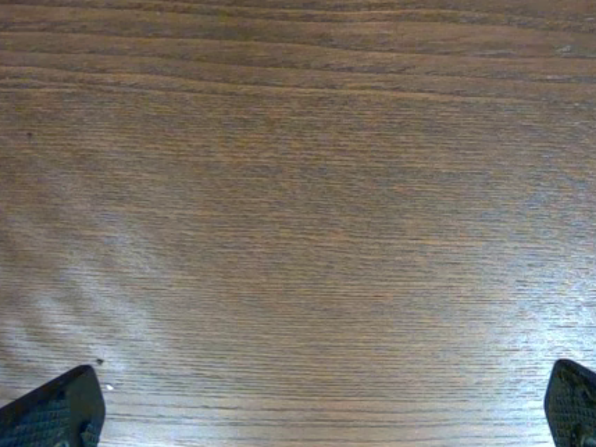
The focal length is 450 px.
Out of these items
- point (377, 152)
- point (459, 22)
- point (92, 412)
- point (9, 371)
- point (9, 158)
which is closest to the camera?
point (92, 412)

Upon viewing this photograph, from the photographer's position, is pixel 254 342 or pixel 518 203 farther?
pixel 254 342

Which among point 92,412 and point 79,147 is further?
point 79,147

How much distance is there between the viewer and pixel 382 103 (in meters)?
0.15

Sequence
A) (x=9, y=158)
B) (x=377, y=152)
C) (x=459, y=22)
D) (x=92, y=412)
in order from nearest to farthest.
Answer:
1. (x=92, y=412)
2. (x=459, y=22)
3. (x=377, y=152)
4. (x=9, y=158)

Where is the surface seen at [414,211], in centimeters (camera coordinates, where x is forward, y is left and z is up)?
(16.7, -4.4, 0.4)

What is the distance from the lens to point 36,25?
0.16m

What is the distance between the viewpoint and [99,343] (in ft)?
0.70

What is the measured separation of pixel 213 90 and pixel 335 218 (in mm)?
63

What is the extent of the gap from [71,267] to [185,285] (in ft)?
0.16

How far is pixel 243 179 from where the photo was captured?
0.560 feet

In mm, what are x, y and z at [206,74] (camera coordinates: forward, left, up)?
(157, 31, 51)

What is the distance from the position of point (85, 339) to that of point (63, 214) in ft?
0.21

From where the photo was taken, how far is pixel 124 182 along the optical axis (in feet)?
0.58

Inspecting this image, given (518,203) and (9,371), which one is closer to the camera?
(518,203)

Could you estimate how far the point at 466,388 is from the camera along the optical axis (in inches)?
7.78

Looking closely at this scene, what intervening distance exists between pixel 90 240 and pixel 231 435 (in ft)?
0.39

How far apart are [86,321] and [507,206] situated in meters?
0.19

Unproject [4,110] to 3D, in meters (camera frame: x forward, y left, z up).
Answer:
(0.172, 0.107, 0.042)

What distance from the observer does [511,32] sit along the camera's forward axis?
13.8 cm

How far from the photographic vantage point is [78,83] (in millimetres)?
164

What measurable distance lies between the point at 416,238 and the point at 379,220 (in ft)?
0.05

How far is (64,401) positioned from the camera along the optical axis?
85 mm
